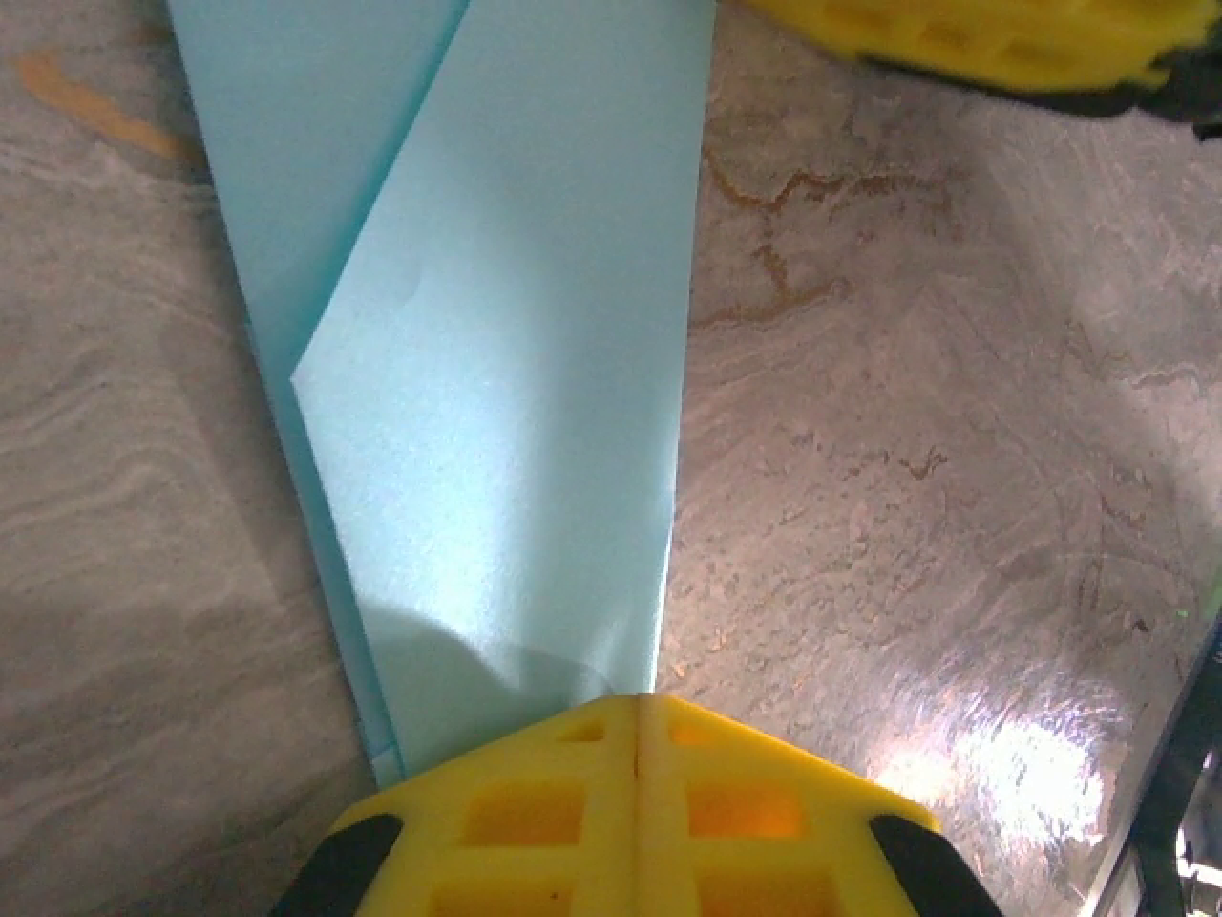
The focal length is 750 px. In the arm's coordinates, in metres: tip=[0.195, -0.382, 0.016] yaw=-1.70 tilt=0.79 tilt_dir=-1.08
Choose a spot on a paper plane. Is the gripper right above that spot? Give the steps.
Paper plane: pixel (506, 421)
Going straight down, the gripper lands at: (613, 733)
Offset right in the picture ≈ -0.018 m
Offset up in the picture ≈ 0.040 m
Picture right, in the arm's axes = (cos(yaw), sin(yaw)) = (cos(-1.70), sin(-1.70)) = (-0.129, -0.992)
Picture up, in the arm's axes = (-sin(yaw), cos(yaw)) = (0.992, -0.129)
Move = offset right * picture right + offset up * picture up = -0.018 * (-0.129, -0.992) + 0.040 * (0.992, -0.129) = (0.042, 0.013) m
Goal = tip + move = (0.195, -0.382) + (0.042, 0.013) = (0.237, -0.369) m
Distance to move = sqrt(0.042^2 + 0.013^2) = 0.044 m
Lined up (within 0.02 m)? 0.044 >= 0.02, so no
